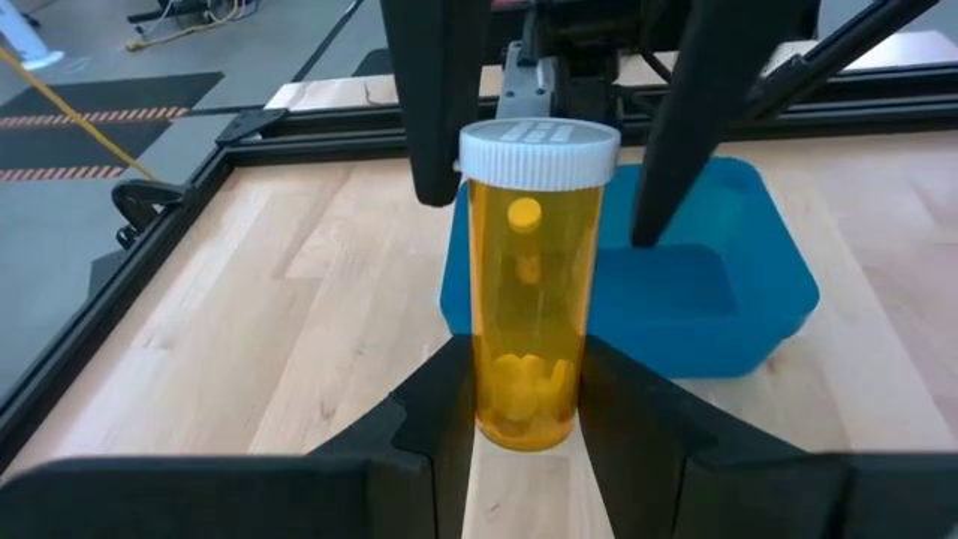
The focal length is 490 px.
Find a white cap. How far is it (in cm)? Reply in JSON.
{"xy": [530, 154], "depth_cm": 7.4}
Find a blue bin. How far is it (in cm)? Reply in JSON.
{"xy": [704, 298], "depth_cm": 31.4}
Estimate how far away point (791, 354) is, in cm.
27.8
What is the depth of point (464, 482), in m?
0.09
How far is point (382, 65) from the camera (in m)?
2.63
